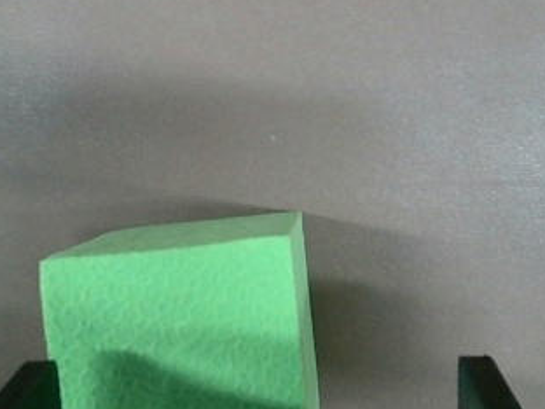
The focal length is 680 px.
* **the spot at (395, 67) depth estimate:** 21.0 cm
* **estimated depth of the green block seen at (189, 371):** 16.4 cm
* **the spot at (509, 102) range from camera:** 20.8 cm
* **camera range to the spot at (507, 128):** 20.9 cm
* **farther from camera (the spot at (248, 149) vs the spot at (124, 299)):** The spot at (248, 149)
